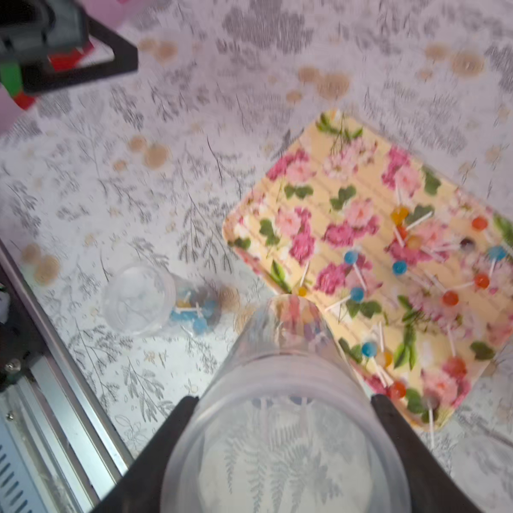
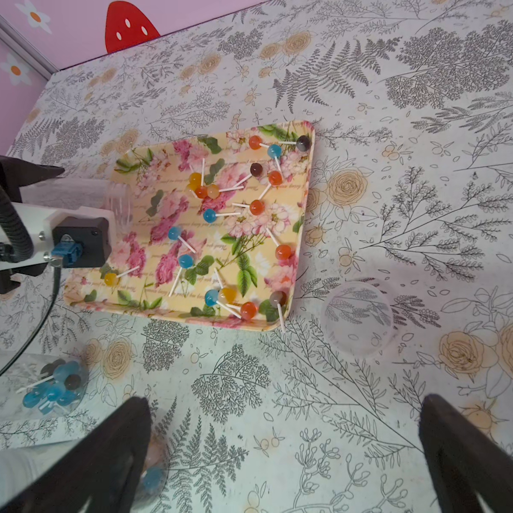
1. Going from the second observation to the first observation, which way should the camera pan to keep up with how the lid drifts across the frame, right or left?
left
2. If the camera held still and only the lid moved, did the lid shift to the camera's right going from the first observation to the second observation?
yes
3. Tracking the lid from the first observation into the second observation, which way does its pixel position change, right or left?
right
